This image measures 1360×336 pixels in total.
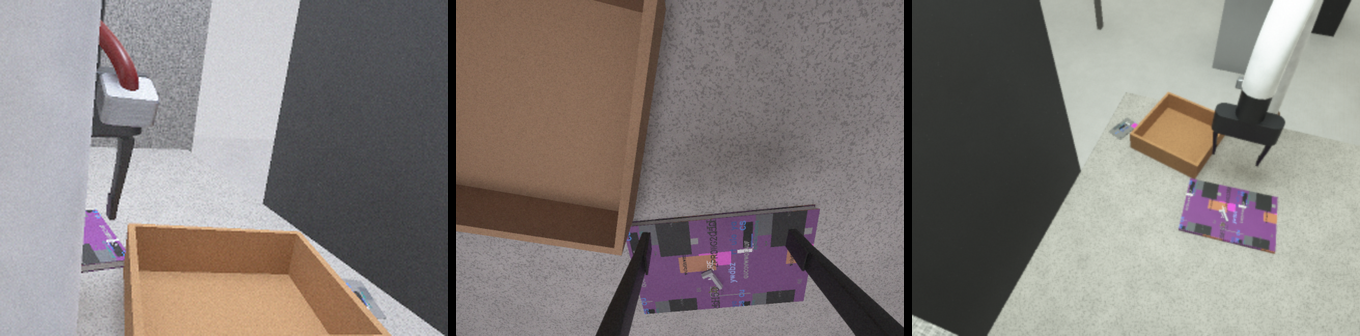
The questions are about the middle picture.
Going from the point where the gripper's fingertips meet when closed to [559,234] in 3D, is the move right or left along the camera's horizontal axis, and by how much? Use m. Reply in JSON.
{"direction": "left", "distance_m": 0.146}

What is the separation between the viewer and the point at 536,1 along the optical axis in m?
0.173

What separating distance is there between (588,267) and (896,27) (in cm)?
42.7

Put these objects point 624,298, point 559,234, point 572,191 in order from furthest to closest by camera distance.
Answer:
1. point 572,191
2. point 559,234
3. point 624,298

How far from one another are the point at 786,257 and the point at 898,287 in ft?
0.660

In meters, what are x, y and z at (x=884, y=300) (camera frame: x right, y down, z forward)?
(0.317, 0.204, 0.324)

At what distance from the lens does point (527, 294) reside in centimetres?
30.8

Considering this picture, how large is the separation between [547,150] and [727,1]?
22.3cm

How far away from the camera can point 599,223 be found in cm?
22.6

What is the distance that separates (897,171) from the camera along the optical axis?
0.788ft

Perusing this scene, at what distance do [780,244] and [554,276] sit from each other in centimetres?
31.2

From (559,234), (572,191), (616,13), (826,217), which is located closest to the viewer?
(616,13)

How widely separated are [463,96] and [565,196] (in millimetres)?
133

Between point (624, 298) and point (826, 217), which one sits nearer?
point (624, 298)

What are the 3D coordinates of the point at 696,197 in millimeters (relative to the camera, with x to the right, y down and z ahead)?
(20, 36, 250)

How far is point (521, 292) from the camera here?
306 millimetres

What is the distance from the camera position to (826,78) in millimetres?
201

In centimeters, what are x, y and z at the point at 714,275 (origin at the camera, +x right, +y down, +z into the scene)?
(4.5, 14.2, 27.8)

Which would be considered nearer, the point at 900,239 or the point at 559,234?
the point at 559,234

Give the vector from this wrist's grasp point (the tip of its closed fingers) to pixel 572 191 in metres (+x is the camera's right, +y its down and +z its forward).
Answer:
(-0.154, -0.029, 0.077)

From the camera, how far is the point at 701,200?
0.251 m

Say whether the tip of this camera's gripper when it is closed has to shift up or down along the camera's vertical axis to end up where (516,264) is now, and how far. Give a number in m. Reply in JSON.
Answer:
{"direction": "down", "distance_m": 0.077}

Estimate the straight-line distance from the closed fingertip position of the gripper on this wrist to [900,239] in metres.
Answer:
0.290

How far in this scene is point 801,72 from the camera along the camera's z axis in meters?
0.199

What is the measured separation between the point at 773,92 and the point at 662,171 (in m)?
0.140

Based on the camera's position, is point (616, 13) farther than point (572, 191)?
No

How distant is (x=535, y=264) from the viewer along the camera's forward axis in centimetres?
28.6
